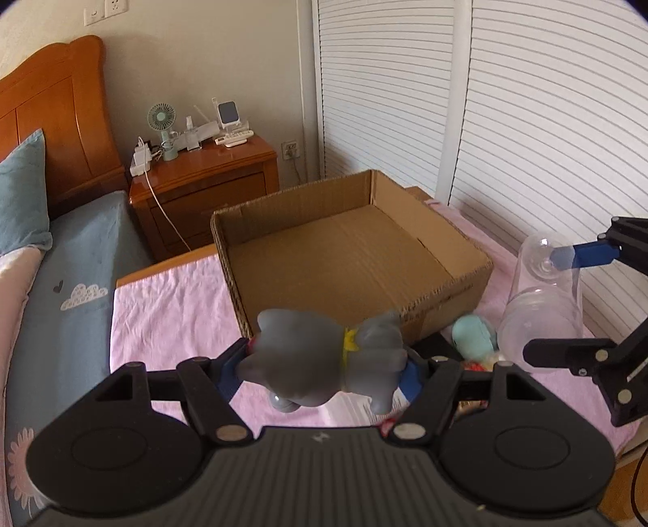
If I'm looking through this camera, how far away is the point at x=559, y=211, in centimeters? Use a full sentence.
The point at x=559, y=211 appears at a camera distance of 42.5 centimeters.
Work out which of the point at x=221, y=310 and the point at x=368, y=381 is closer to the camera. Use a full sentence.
Of the two, the point at x=221, y=310 and the point at x=368, y=381, the one nearest the camera is the point at x=368, y=381.
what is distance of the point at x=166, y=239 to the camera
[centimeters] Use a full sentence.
The point at x=166, y=239 lies at roughly 86.3 centimeters from the camera.
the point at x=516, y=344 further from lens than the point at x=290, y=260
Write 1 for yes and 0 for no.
0
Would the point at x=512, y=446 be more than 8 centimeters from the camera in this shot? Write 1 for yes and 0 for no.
0
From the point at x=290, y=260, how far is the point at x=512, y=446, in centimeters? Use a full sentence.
The estimated distance from the point at x=512, y=446 to the point at x=290, y=260 is 34.8 centimeters.
